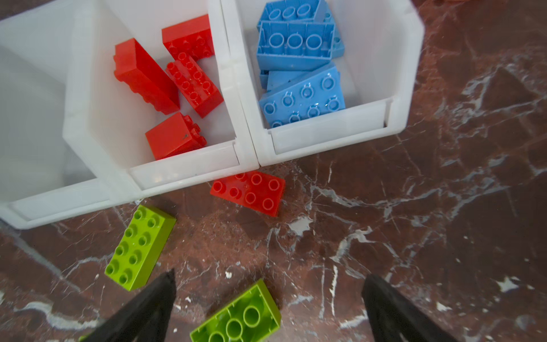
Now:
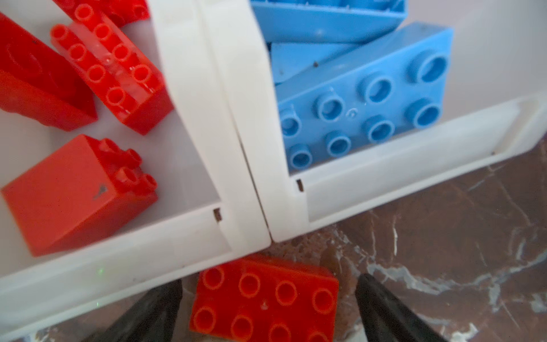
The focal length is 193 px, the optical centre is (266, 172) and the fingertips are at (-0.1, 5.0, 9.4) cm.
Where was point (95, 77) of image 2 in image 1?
[185, 87]
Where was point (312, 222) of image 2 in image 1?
[278, 155]
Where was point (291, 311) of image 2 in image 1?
[258, 187]
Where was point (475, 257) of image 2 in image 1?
[379, 190]
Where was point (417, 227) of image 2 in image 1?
[344, 168]
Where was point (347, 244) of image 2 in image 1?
[301, 173]
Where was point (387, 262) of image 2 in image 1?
[323, 185]
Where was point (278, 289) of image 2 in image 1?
[253, 177]
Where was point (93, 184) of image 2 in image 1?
[182, 133]
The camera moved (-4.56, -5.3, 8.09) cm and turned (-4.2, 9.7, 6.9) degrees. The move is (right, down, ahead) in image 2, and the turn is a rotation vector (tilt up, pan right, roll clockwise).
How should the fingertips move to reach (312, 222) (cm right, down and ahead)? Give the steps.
Same point in image 1: (278, 155)
Lens distortion: small, but non-square pixels can throw off triangulation
Depth ≈ 7.8 cm
Right of the camera = (x - centre x) * depth / focal length = (312 - 266) * 7.8 / 193 = 1.9 cm
Down from the camera = (y - centre y) * depth / focal length = (222 - 172) * 7.8 / 193 = 2.0 cm
Offset = (right, down, depth) - fingertips = (1.9, 2.0, 7.8) - (-0.1, 5.0, 9.4) = (2.0, -3.0, -1.6) cm
Between the fingers? no
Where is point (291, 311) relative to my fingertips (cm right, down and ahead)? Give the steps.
Same point in image 1: (258, 187)
Lens distortion: small
With the camera's turn undone = (258, 187) rotated by (4.2, -9.7, -6.9) degrees = (226, 176)
Parallax in y = 176 - 311 = -135 px
Pixels from centre = 176 - 172 = 4 px
Depth = (focal length * move down - pixels from centre * move ahead) / parallax = (193 * (-5.3) - 4 * 8.09) / (-135) = (-1022.9 - 32.36) / (-135) = -1055.26 / (-135) = 7.8 cm
Right of the camera ≈ 1.0 cm
Down from the camera ≈ 5.2 cm
Offset = (right, down, depth) - fingertips = (1.0, 5.2, 7.8) - (-0.1, 5.0, 9.4) = (1.1, 0.2, -1.6) cm
Between the fingers? yes
